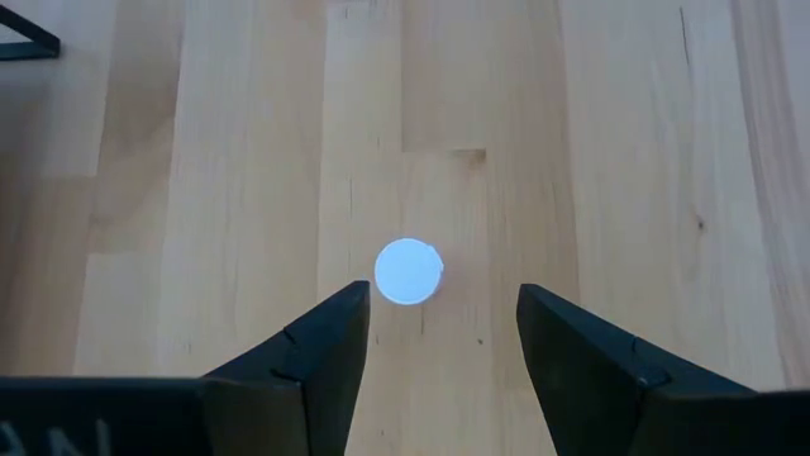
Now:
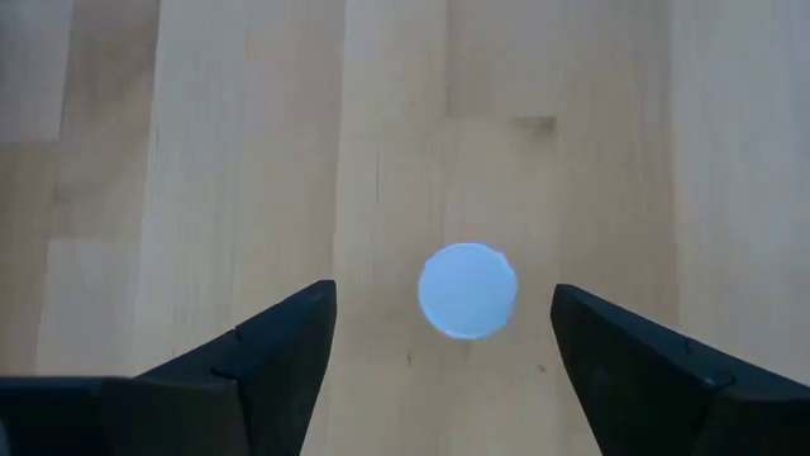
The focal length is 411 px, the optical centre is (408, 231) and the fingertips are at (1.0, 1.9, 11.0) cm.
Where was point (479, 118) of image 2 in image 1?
[428, 151]
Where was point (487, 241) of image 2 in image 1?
[436, 247]
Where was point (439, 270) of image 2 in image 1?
[398, 267]
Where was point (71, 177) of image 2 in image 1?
[105, 205]
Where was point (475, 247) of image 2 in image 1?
[426, 250]
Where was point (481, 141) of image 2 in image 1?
[430, 169]
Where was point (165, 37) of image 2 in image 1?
[184, 94]
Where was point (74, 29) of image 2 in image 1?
[110, 89]
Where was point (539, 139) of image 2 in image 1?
[474, 166]
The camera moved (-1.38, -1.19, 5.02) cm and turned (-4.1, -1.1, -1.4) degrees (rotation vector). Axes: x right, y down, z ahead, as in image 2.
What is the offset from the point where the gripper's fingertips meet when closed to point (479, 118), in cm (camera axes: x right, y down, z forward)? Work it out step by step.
Same point in image 1: (428, 151)
Lens distortion: small
Without the rotation = (428, 151) rotated by (4.1, 1.1, 1.4) degrees = (439, 121)
Parallax in x = 439 − 479 = -40 px
Pixels from centre = 439 − 408 = 31 px
Depth = (focal length × move right − pixels from centre × move ahead) ÷ parallax = (411 × (-1.38) − 31 × 5.02) ÷ (-40) = (-567.18 − 155.62) ÷ (-40) = -722.8 ÷ (-40) = 18.1 cm
Right of the camera = (x − centre x) × depth ÷ focal length = (479 − 408) × 18.1 ÷ 411 = 3.1 cm
Down from the camera = (y − centre y) × depth ÷ focal length = (118 − 231) × 18.1 ÷ 411 = -5.0 cm
Offset = (right, down, depth) − fingertips = (3.1, -5.0, 18.1) − (1.0, 1.9, 11.0) = (2.1, -6.9, 7.1) cm
If I closed now, would that point be between the fingertips? no
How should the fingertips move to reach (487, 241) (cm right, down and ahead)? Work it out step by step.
Same point in image 1: (436, 247)
Lens distortion: small
Without the rotation = (436, 247) rotated by (4.1, 1.1, 1.4) degrees = (444, 218)
Parallax in x = 444 − 487 = -43 px
Pixels from centre = 444 − 408 = 36 px
Depth = (focal length × move right − pixels from centre × move ahead) ÷ parallax = (411 × (-1.38) − 36 × 5.02) ÷ (-43) = (-567.18 − 180.72) ÷ (-43) = -747.9 ÷ (-43) = 17.4 cm
Right of the camera = (x − centre x) × depth ÷ focal length = (487 − 408) × 17.4 ÷ 411 = 3.3 cm
Down from the camera = (y − centre y) × depth ÷ focal length = (241 − 231) × 17.4 ÷ 411 = 0.4 cm
Offset = (right, down, depth) − fingertips = (3.3, 0.4, 17.4) − (1.0, 1.9, 11.0) = (2.3, -1.5, 6.4) cm
If I closed now, would that point be between the fingertips? no
